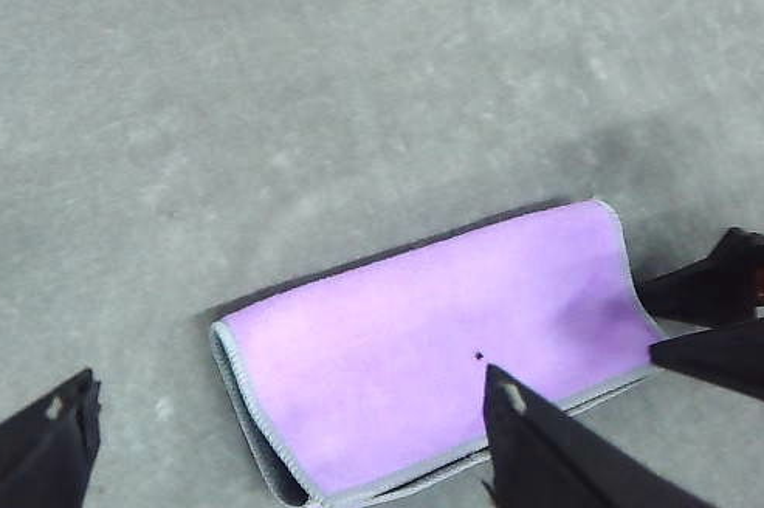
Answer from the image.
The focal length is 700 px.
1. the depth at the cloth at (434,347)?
approx. 37 centimetres
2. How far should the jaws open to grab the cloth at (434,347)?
approx. 11 centimetres
